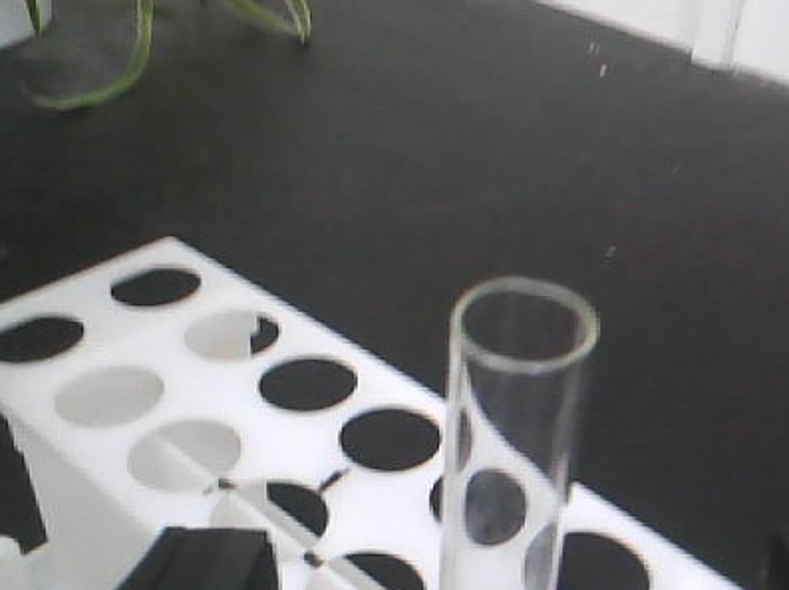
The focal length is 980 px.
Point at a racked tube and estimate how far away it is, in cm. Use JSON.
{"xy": [523, 334], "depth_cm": 13.6}
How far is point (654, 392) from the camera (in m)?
0.40
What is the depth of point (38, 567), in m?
0.30
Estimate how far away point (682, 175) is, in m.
0.57
